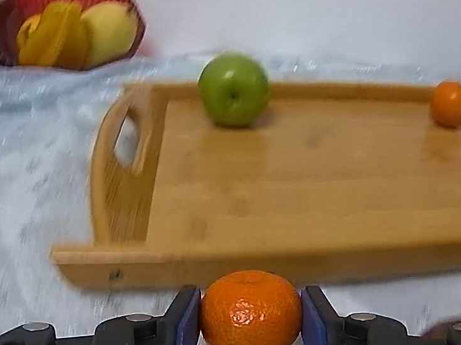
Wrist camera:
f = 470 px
### With x growing to the right, is centre_x minus the red fluted bowl @ <26, 0>'s x greater than zero?
Yes

### From which side should air be blown at the red fluted bowl @ <26, 0> to move it away from the photo's middle, left or right?
Right

